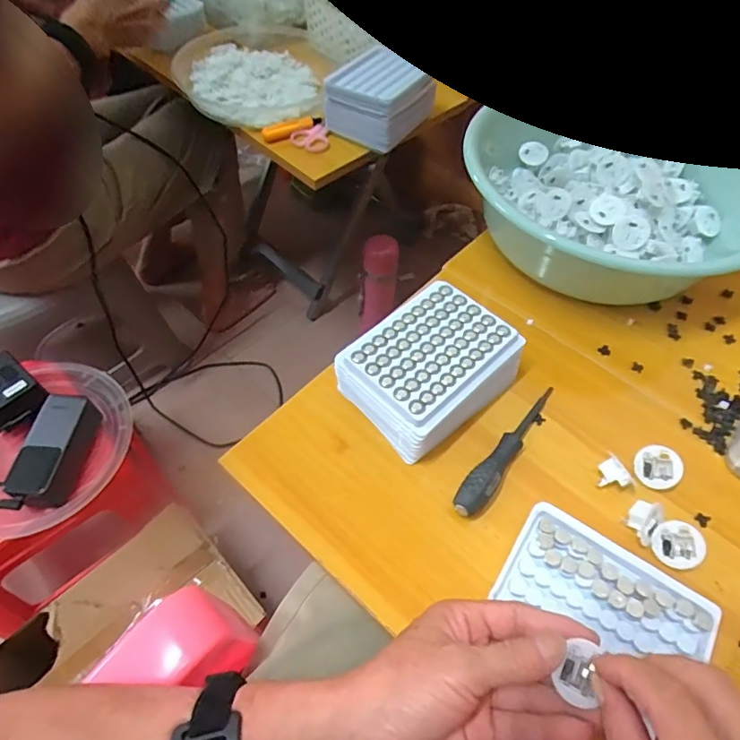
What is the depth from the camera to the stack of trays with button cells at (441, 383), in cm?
42.3
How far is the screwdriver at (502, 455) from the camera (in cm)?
40.5
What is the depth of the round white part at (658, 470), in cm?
39.9
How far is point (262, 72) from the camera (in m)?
0.653
